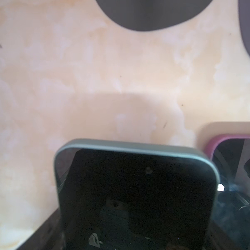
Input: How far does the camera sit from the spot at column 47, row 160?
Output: Approximately 97 millimetres
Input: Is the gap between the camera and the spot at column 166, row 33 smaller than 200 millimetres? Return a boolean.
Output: True
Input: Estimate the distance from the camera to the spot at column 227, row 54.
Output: Approximately 85 millimetres
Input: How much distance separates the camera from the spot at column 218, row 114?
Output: Approximately 89 millimetres
